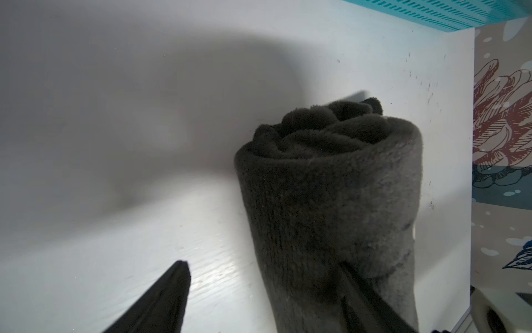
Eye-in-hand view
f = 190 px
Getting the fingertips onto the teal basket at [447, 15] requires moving 9 in to the right, 5 in up and 9 in forward.
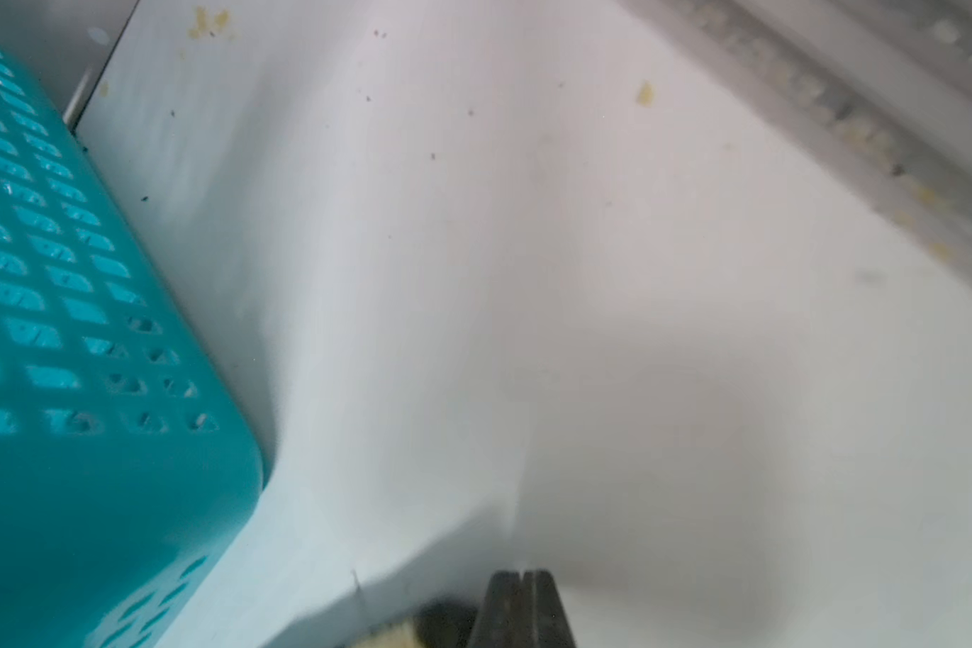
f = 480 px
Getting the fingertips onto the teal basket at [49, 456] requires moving 3 in to the left, 1 in up and 0 in forward.
